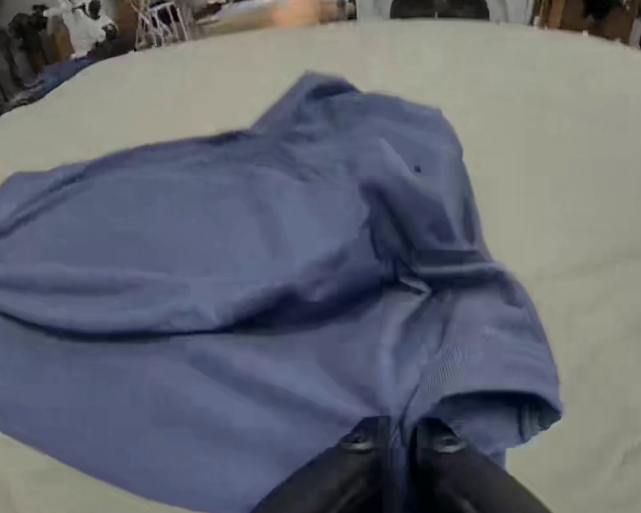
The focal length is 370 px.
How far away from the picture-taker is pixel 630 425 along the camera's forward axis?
0.135 m

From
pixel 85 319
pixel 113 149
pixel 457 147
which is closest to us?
pixel 85 319

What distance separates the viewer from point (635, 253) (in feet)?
0.677

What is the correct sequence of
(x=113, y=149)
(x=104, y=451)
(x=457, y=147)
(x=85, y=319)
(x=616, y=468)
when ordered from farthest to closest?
(x=113, y=149), (x=457, y=147), (x=85, y=319), (x=104, y=451), (x=616, y=468)

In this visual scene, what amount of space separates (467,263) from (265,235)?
0.144m

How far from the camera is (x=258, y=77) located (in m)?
0.526

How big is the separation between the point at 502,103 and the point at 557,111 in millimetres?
70

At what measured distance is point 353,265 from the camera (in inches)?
9.33

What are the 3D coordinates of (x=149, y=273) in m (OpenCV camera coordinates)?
(-0.136, 0.013, 0.279)

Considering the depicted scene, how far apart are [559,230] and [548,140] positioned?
139 millimetres

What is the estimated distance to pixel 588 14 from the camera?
128.2 centimetres

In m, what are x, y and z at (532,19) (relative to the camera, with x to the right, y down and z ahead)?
(0.687, -0.839, 0.962)

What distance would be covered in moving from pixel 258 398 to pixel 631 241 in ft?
0.951

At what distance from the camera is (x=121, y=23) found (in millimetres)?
3426

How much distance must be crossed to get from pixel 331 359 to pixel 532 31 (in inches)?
32.62

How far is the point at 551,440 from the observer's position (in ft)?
0.477

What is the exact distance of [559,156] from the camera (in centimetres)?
29.4

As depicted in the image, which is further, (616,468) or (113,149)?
(113,149)

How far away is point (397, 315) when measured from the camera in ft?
0.709

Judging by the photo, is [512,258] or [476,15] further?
[476,15]

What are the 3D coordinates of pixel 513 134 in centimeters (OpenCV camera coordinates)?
(19.0, -12.6, 32.6)

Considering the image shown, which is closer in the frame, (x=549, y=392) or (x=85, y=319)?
(x=549, y=392)

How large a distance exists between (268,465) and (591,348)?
7.84 inches
